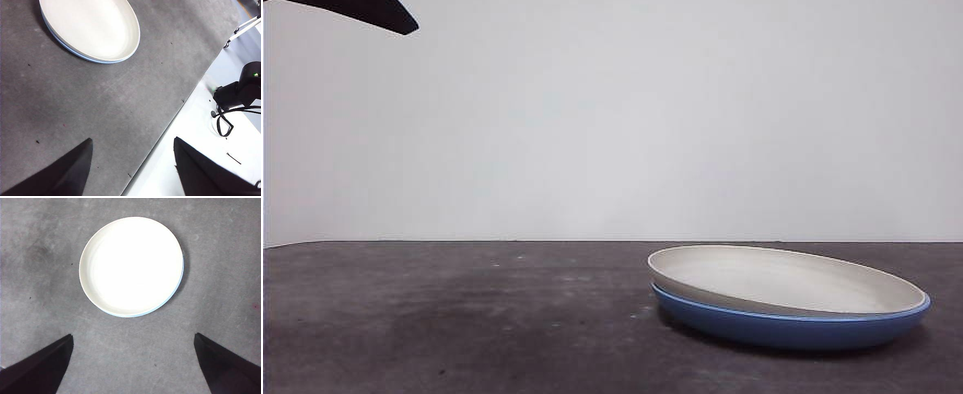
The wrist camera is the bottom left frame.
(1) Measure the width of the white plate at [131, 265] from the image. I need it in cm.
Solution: 20.9cm
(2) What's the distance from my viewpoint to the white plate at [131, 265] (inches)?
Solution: 14.9in
